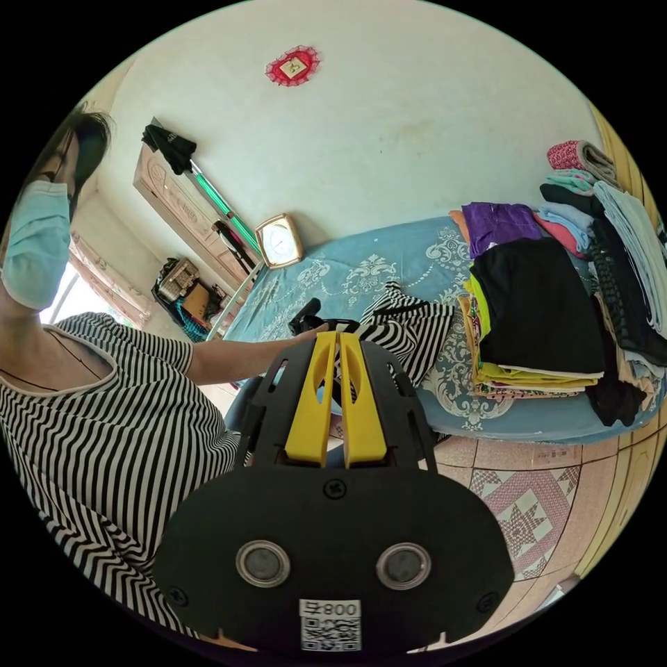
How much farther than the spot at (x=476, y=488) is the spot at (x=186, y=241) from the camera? 1422 mm.
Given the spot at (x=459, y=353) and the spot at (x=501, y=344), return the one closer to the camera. The spot at (x=501, y=344).
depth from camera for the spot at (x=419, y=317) 751 mm.
